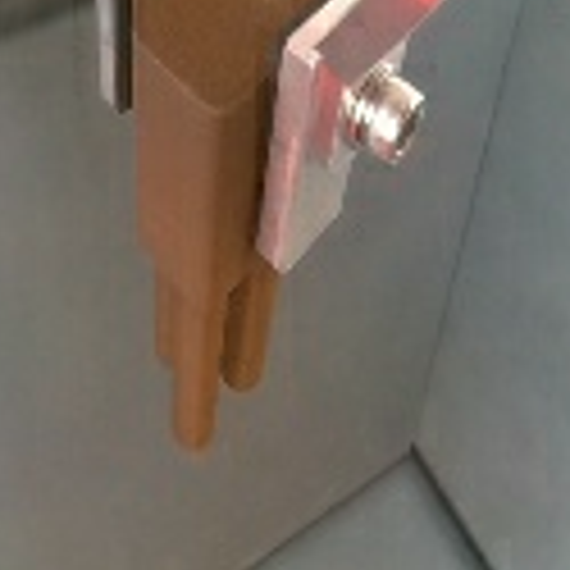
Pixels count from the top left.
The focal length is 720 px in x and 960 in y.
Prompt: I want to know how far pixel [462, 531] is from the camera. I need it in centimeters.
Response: 38.5 cm

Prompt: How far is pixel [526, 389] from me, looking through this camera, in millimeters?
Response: 372 mm

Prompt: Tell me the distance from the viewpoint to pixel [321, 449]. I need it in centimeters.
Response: 36.2 cm

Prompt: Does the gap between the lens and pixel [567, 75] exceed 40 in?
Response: No

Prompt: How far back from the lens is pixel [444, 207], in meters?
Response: 0.387 m

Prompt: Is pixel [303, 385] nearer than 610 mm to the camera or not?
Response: Yes

